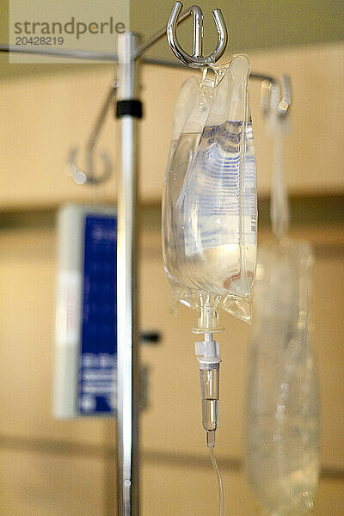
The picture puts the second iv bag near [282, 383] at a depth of 112 cm.
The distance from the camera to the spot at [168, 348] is 146 cm.
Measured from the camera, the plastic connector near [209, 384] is 78 cm away.
